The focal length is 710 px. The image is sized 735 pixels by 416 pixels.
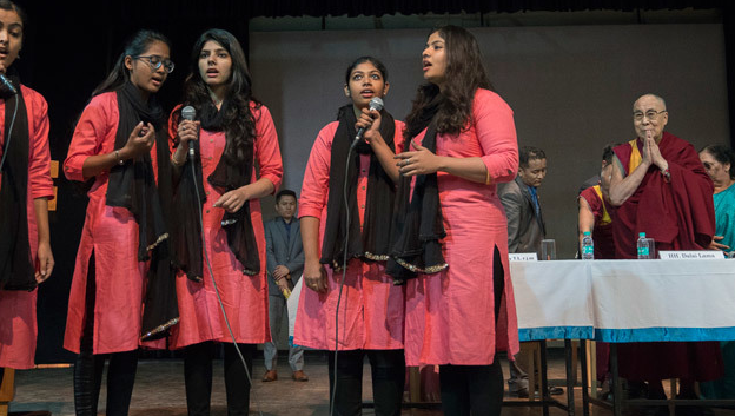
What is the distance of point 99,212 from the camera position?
2.32 m

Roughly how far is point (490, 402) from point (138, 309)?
3.77ft

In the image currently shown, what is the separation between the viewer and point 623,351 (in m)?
3.65

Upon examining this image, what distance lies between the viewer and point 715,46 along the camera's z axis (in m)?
7.47

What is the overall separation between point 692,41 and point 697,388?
188 inches

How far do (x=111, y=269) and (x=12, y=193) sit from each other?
42 cm

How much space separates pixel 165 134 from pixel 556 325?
1.76m

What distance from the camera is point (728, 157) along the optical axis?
4.41 m

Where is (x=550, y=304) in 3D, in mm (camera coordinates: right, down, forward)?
(773, 408, 3014)

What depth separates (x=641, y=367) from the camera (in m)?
3.53

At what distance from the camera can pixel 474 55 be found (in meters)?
2.19

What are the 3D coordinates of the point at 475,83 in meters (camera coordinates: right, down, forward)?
(0.33, -0.38, 2.16)

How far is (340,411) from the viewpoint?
7.76 feet

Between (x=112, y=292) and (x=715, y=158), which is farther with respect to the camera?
(x=715, y=158)

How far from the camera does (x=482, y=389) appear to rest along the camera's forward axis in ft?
6.57

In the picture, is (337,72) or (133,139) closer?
(133,139)

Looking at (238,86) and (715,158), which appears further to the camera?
(715,158)

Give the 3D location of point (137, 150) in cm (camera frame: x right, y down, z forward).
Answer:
(-75, -19, 228)

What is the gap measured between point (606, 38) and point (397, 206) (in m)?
6.04

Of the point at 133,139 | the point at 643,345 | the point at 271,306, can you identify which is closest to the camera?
the point at 133,139

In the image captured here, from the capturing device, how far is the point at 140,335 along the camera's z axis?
2.32m

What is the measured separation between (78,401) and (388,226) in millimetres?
1163

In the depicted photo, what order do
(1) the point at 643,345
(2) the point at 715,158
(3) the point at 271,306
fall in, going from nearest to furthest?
(1) the point at 643,345 → (2) the point at 715,158 → (3) the point at 271,306
